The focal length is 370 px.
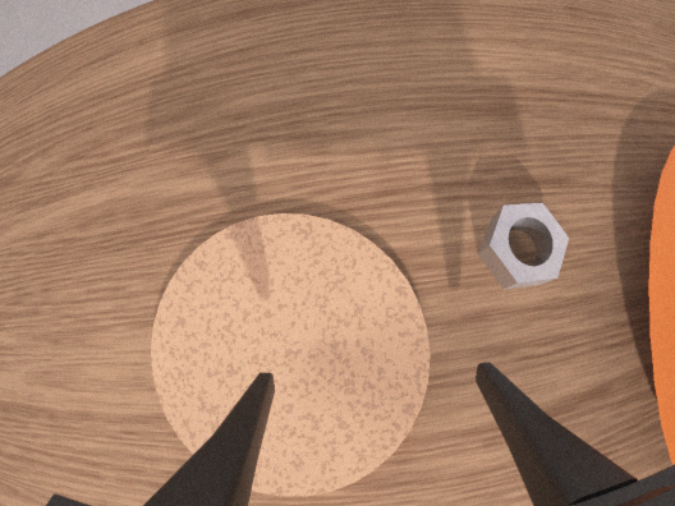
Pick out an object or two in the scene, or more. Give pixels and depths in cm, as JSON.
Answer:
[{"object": "coaster", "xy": [302, 332], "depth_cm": 11.7}, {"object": "nut", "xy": [541, 238], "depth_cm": 11.5}]

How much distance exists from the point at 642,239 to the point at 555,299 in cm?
5.3

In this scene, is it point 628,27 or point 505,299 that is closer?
point 505,299

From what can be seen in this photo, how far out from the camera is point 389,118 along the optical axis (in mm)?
138

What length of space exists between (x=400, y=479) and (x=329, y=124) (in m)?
0.13

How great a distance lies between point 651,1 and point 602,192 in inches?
7.50

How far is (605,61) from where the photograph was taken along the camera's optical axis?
0.14m

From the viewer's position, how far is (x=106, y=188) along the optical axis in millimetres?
142

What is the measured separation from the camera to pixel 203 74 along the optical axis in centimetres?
15.2

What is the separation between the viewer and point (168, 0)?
0.566ft

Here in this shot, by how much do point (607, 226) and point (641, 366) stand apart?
0.06 m

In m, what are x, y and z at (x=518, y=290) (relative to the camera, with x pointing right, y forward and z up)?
(0.062, 0.118, -0.013)

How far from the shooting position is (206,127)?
144 millimetres

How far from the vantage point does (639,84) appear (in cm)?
13.5

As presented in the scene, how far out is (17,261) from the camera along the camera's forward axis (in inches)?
5.50

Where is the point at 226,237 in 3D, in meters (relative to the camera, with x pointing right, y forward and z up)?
(-0.039, 0.127, 0.006)
